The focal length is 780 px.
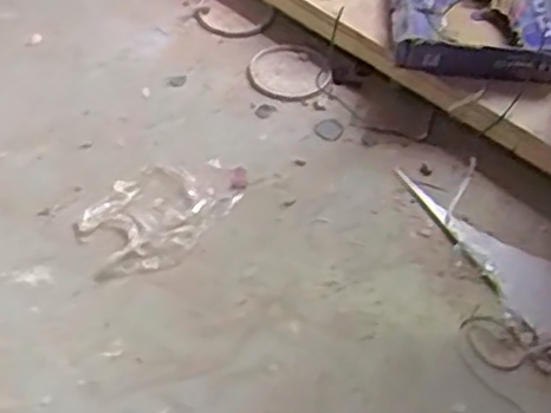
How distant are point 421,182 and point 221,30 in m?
0.496

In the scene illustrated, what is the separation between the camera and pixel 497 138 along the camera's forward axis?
126.1 cm

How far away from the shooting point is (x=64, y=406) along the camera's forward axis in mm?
977

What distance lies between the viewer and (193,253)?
3.817ft

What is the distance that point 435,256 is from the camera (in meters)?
1.158

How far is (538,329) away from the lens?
1.074 m

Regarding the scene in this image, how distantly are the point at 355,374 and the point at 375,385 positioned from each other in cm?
2.9

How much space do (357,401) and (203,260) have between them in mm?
315

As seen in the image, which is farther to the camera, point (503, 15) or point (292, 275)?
point (503, 15)

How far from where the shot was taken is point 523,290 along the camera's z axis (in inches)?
43.67

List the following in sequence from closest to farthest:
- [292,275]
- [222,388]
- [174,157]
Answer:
[222,388]
[292,275]
[174,157]

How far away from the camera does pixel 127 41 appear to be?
58.77 inches

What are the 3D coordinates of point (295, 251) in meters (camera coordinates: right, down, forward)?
(0.029, 0.067, 1.157)

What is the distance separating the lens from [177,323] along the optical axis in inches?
42.59

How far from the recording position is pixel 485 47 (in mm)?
1275

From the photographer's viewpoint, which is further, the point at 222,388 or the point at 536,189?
the point at 536,189

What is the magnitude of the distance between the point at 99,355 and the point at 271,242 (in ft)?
0.992

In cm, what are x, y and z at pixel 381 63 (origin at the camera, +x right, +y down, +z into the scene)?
(18.6, -25.3, 138.3)

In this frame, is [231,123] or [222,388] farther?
[231,123]

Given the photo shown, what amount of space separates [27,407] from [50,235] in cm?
27.4

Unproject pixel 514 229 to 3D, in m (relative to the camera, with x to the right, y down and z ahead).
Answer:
(0.376, 0.036, 1.238)

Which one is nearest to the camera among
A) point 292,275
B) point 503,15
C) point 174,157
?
point 292,275

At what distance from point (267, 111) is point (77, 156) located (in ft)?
1.079
